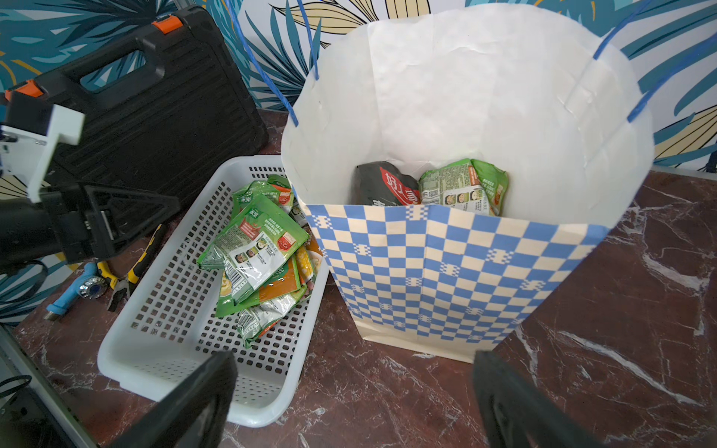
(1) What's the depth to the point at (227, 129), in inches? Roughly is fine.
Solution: 22
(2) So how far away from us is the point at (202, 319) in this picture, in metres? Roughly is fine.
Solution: 0.42
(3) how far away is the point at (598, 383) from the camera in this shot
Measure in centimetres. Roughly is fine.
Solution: 29
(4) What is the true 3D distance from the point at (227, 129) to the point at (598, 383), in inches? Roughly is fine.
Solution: 29
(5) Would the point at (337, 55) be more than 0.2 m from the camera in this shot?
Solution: yes
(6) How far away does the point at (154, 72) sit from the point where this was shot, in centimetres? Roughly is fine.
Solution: 44
